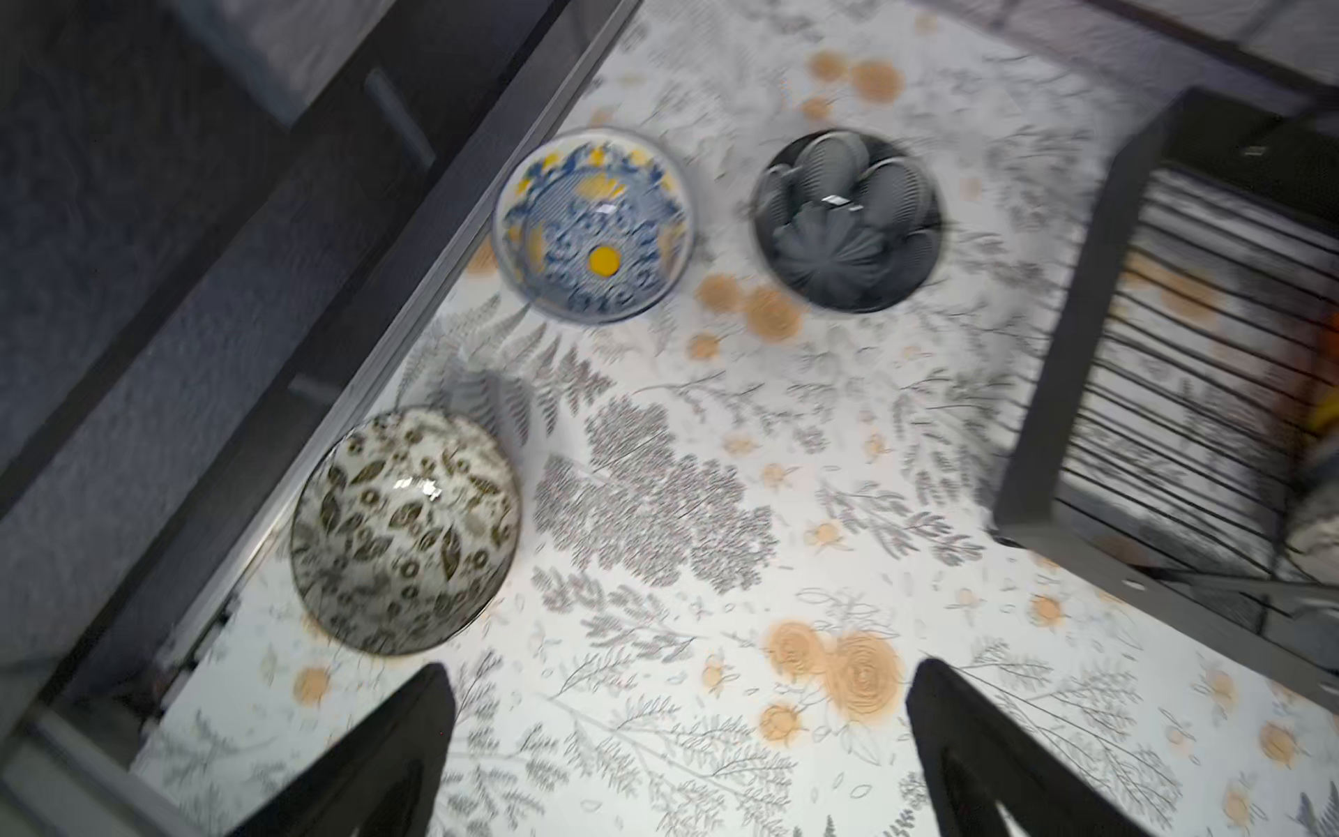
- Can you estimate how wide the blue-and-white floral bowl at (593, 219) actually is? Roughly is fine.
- 12 centimeters
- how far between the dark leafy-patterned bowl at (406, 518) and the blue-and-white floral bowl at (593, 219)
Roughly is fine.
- 22 centimeters
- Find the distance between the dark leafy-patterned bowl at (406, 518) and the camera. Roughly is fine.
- 29 centimeters
